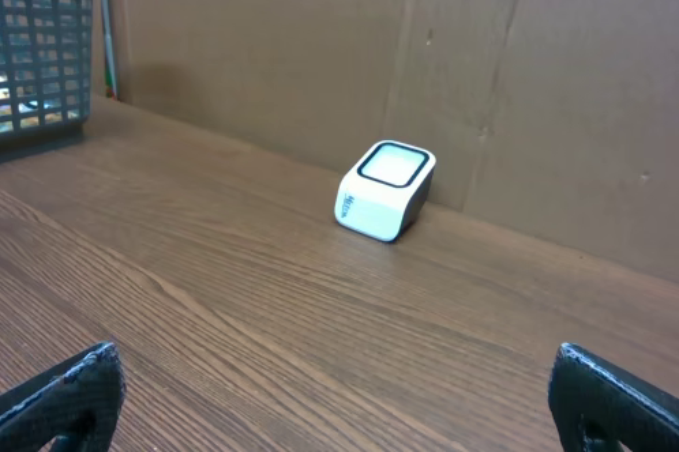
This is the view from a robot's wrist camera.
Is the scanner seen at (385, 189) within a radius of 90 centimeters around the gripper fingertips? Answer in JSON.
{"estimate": true}
